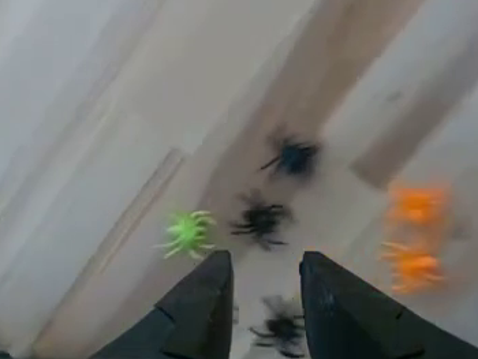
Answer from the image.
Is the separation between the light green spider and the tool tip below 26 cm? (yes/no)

yes

